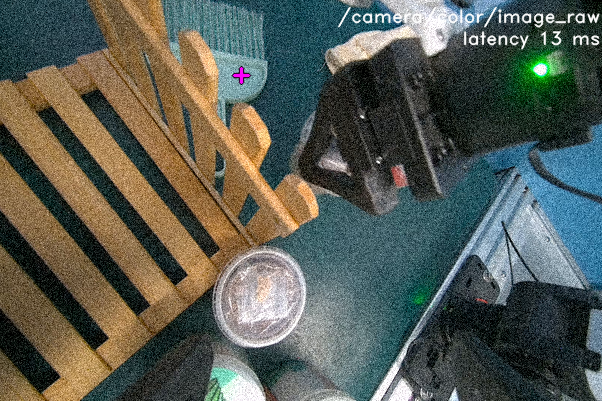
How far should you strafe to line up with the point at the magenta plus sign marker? left: 10 centimetres
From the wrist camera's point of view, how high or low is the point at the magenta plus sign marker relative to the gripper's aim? up: 7 centimetres
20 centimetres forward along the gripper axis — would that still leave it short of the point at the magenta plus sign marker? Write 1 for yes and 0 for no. 1
